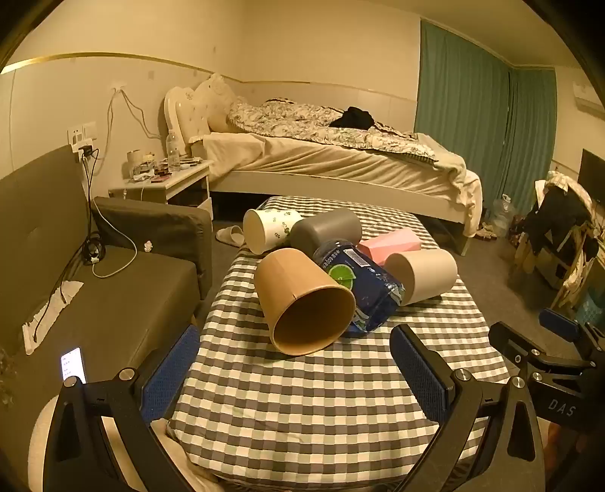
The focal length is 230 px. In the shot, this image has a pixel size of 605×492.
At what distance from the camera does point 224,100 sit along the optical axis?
63.98 inches

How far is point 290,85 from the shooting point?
6.904 feet

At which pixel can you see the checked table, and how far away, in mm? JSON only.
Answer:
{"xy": [302, 408], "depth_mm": 175}

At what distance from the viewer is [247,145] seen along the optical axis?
4.001ft

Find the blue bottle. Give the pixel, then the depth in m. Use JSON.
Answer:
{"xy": [359, 284], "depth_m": 0.236}

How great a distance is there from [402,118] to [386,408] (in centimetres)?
294.2

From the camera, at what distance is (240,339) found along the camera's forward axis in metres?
0.233

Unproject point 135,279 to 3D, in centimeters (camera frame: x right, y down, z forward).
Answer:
(-46.8, 5.9, 57.2)

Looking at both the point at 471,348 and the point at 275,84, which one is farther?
the point at 275,84

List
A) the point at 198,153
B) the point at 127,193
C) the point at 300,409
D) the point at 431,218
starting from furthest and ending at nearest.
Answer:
the point at 431,218 > the point at 198,153 > the point at 127,193 > the point at 300,409

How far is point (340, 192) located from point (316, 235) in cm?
103.0

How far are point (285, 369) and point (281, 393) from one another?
25 millimetres

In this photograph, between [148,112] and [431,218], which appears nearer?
[148,112]

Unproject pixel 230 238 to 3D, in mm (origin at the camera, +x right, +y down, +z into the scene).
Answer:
(-362, -121, 1300)

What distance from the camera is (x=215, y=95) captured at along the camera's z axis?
1485 mm

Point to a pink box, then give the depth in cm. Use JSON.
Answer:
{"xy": [389, 244], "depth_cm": 31.5}

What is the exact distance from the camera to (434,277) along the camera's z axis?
0.259 metres

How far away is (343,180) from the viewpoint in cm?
122.1

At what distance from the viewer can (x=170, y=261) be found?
0.660 metres

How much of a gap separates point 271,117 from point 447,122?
7.502 ft
